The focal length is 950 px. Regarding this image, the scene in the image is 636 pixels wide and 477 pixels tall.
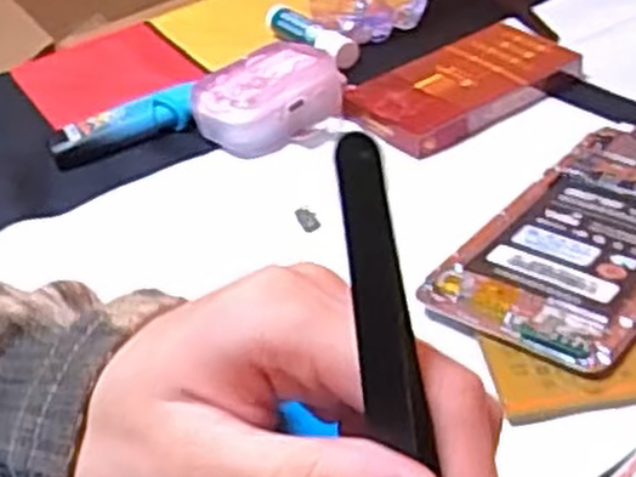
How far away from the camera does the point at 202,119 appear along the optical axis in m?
0.443

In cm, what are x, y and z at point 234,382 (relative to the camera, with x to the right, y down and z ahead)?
(-1.7, 2.9, 19.0)

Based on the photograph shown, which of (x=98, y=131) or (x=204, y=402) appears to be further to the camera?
(x=98, y=131)

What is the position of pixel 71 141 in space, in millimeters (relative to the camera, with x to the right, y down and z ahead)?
(-117, -46, 448)

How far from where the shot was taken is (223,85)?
43.6 centimetres

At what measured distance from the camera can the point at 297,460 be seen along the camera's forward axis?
174 mm

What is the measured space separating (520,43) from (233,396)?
1.044ft

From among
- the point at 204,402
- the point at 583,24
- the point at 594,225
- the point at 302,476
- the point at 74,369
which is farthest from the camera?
the point at 583,24

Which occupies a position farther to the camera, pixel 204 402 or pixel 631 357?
pixel 631 357

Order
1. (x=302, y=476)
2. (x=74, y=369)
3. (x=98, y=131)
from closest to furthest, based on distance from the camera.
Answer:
(x=302, y=476)
(x=74, y=369)
(x=98, y=131)

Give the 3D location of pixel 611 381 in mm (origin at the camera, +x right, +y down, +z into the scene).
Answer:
(90, 44, 292)

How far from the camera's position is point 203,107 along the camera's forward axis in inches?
17.37

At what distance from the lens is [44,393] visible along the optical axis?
0.704 feet

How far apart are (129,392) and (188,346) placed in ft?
0.061

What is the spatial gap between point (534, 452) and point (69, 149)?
264 mm

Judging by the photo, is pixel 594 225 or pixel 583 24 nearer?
pixel 594 225

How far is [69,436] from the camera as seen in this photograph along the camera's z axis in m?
0.207

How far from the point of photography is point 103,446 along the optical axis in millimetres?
201

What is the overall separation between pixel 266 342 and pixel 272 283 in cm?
1.3

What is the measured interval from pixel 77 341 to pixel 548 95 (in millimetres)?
290

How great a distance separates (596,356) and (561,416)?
22 mm

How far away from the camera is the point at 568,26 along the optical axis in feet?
1.686

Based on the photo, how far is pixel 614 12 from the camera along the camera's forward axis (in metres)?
0.510
